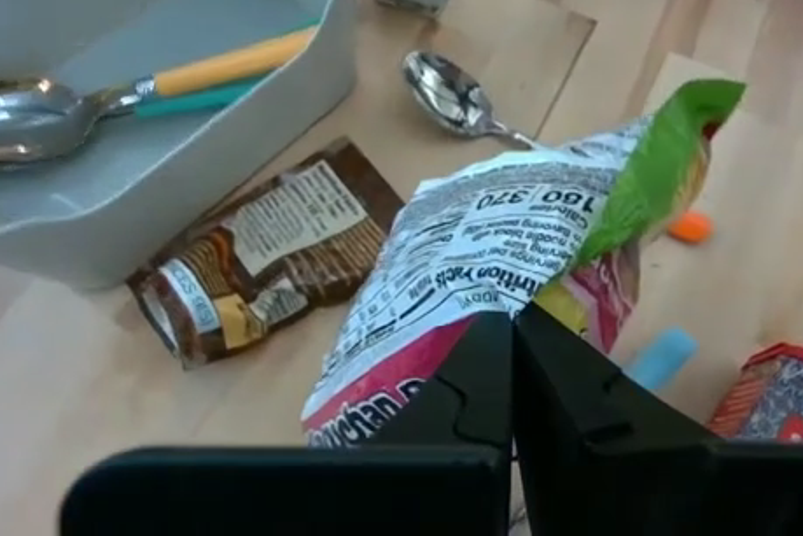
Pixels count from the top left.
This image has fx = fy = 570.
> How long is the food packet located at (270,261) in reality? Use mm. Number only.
120
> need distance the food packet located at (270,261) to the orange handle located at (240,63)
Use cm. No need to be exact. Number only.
10
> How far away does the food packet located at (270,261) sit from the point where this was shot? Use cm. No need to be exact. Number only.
25
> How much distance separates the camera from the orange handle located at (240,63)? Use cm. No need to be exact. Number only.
27
